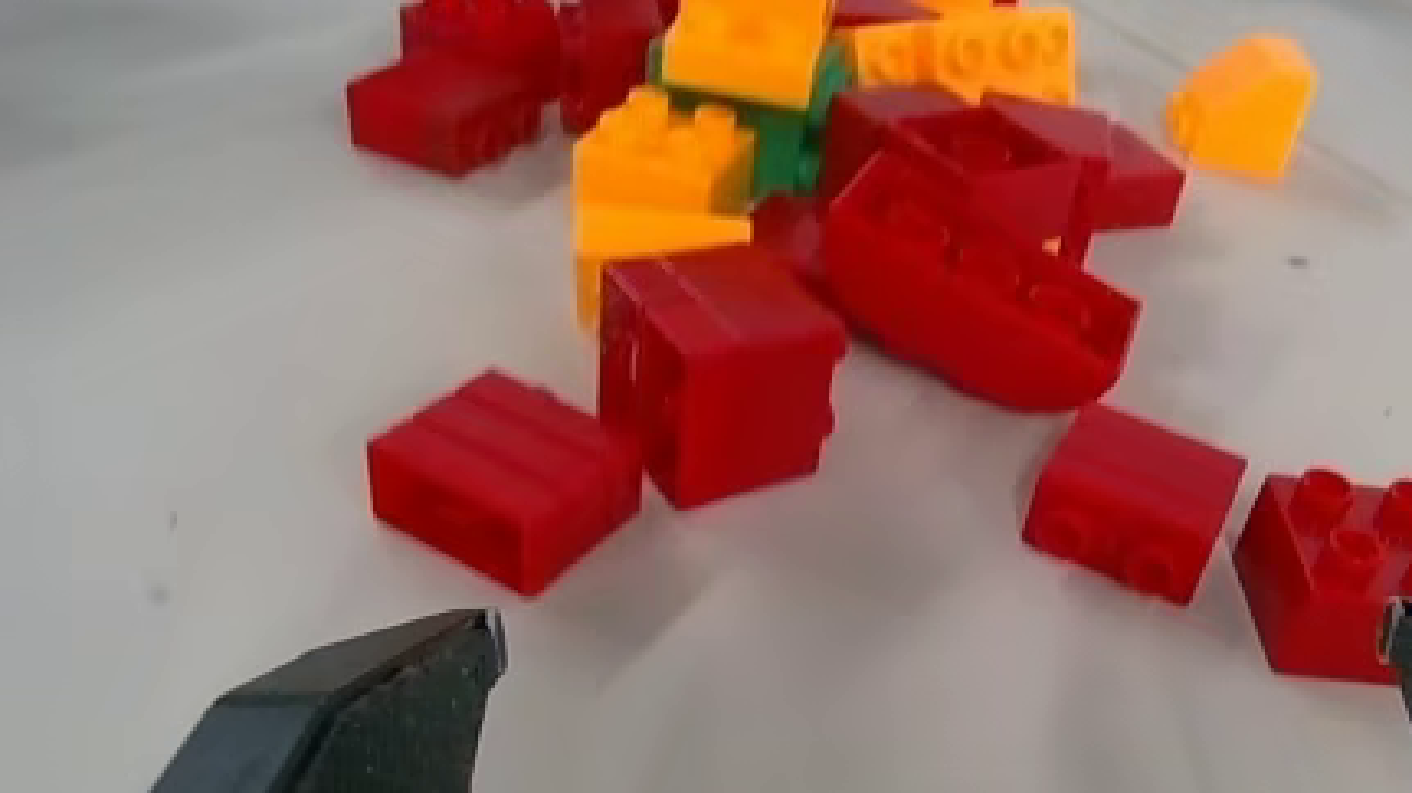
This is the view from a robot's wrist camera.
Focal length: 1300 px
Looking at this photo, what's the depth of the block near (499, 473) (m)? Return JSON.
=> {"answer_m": 0.193}
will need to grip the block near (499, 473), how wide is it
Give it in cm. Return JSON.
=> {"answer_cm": 3.5}
